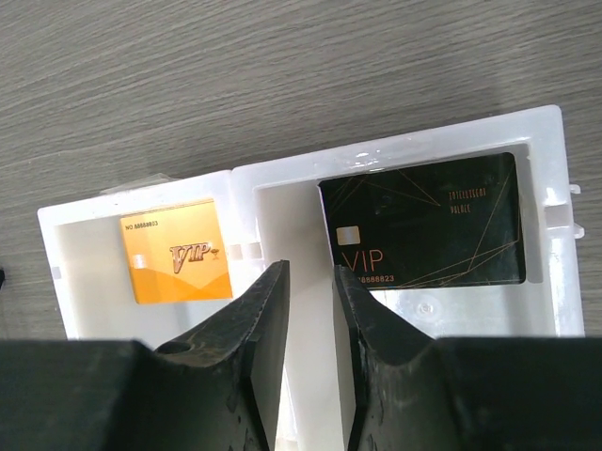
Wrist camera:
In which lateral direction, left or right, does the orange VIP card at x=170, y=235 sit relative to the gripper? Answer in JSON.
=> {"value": "left"}
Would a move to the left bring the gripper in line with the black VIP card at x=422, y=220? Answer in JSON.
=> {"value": false}
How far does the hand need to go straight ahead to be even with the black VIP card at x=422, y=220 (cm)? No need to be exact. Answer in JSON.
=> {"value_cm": 3}
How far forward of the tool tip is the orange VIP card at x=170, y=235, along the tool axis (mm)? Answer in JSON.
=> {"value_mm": 62}
